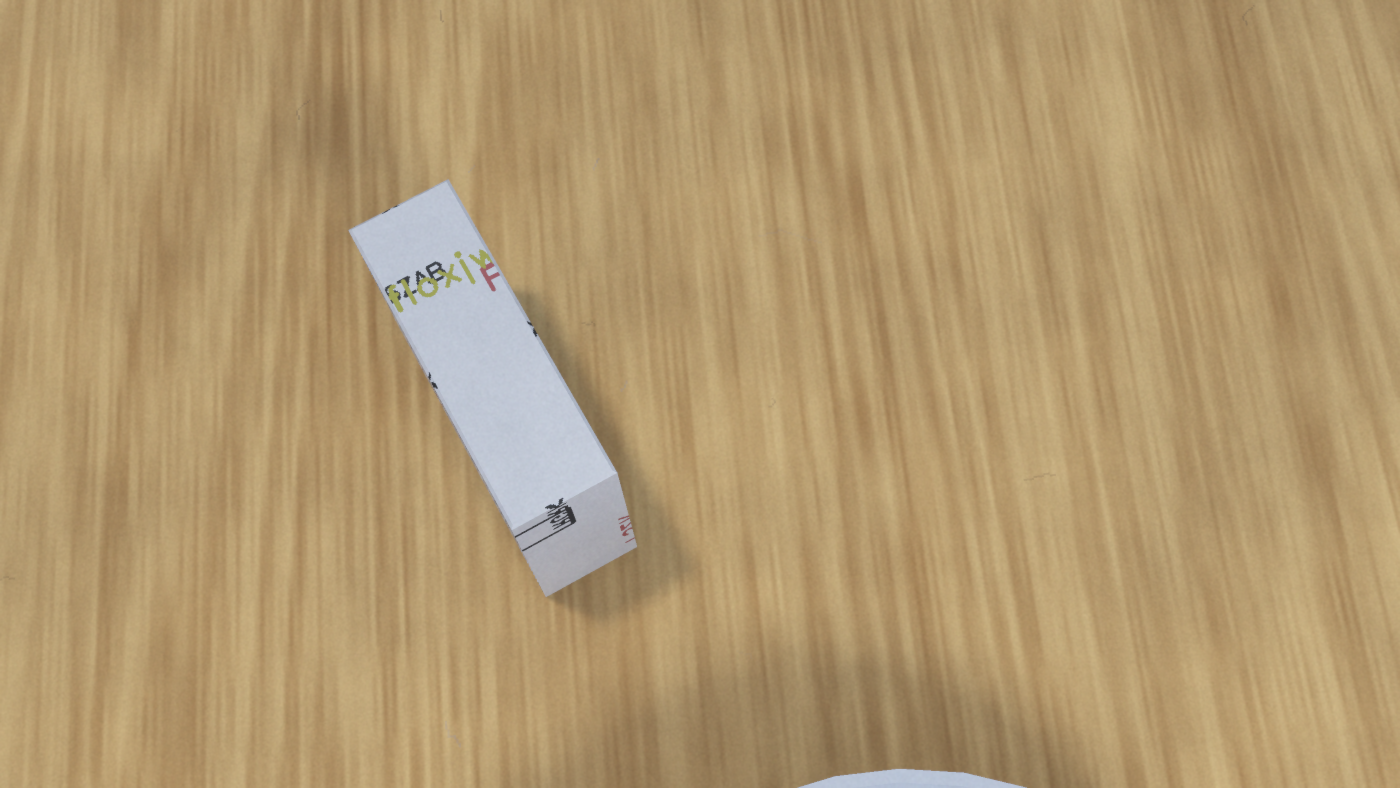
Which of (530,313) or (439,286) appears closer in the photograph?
(439,286)

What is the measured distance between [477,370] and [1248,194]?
0.229m

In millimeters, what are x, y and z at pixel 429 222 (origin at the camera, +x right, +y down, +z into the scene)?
(-66, -42, 420)

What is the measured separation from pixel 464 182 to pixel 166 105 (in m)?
0.094

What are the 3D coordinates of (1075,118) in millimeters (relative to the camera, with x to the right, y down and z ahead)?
(109, -80, 498)

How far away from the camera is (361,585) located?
458 mm

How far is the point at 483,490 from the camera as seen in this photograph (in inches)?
18.33

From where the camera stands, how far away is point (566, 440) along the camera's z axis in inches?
15.71

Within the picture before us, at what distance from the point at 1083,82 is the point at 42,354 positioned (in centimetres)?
30.8

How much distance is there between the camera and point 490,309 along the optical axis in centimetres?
41.1

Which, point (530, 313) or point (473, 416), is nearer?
point (473, 416)

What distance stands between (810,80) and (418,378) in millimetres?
144

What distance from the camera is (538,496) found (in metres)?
0.394

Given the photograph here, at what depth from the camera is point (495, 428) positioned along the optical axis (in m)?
0.401

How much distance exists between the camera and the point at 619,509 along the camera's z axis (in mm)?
421

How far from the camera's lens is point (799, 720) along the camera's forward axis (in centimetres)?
44.1
